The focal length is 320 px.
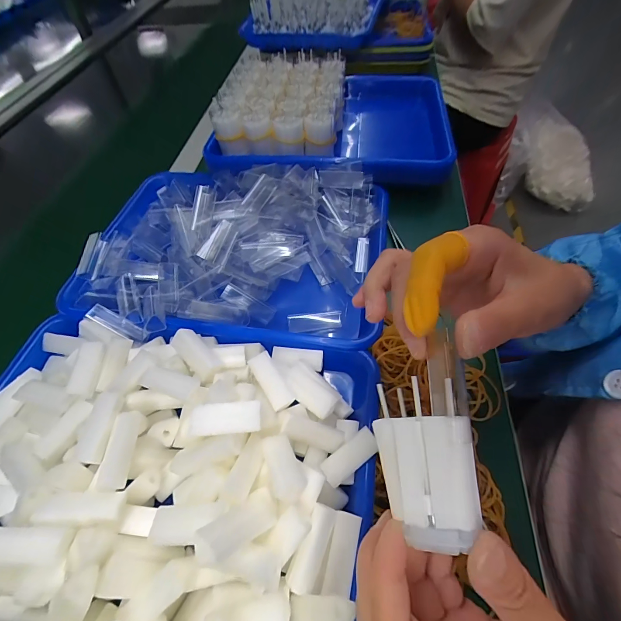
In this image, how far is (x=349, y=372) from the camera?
0.297 m

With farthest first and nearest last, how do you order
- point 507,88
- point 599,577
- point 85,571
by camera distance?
point 507,88 → point 599,577 → point 85,571

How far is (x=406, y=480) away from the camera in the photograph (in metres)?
0.150

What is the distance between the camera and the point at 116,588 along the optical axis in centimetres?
18.5

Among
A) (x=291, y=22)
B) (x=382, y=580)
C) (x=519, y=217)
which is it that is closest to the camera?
(x=382, y=580)

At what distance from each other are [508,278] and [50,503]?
29.7 centimetres

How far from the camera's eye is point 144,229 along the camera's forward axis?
0.379 metres

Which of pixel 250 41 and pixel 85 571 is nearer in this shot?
pixel 85 571

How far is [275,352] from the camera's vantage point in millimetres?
293

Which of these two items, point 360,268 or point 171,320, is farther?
point 360,268

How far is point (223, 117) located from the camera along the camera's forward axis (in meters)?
0.429

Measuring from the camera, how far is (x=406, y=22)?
694mm

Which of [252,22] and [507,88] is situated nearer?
[252,22]

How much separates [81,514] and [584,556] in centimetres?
33.8

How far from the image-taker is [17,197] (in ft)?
5.357

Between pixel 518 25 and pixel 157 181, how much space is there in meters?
0.838

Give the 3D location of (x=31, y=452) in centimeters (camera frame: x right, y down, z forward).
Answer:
(-20.3, 10.3, 23.6)

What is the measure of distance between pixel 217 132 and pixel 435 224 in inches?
12.76

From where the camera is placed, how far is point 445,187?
41.6cm

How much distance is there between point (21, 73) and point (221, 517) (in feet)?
6.147

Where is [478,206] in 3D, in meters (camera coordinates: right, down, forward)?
(0.573, -0.353, 1.103)

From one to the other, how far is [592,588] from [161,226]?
0.498 metres

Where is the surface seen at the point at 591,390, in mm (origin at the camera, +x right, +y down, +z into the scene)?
(210, 60, 242)
